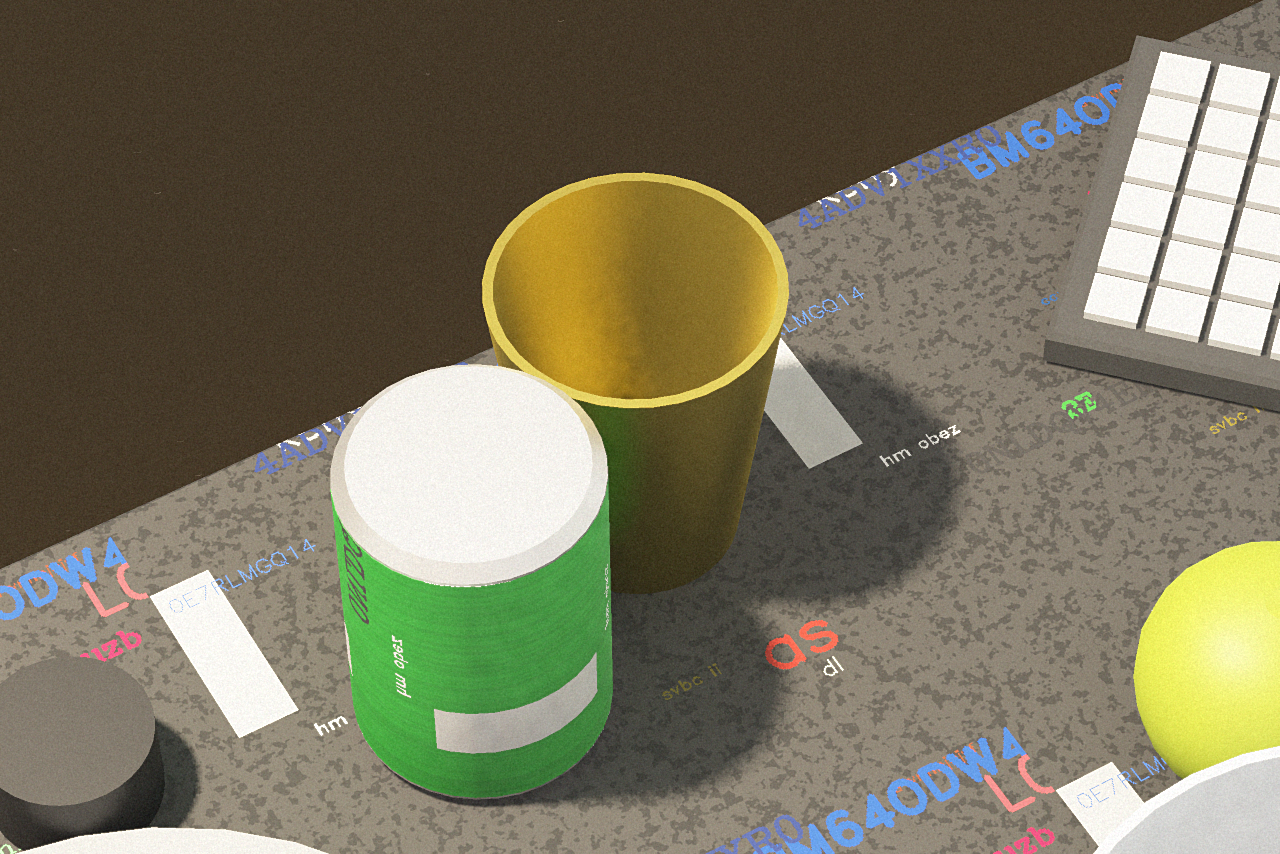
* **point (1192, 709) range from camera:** 117 centimeters
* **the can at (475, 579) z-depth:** 113 centimeters
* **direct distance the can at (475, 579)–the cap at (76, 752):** 14 centimeters
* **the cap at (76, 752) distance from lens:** 119 centimeters
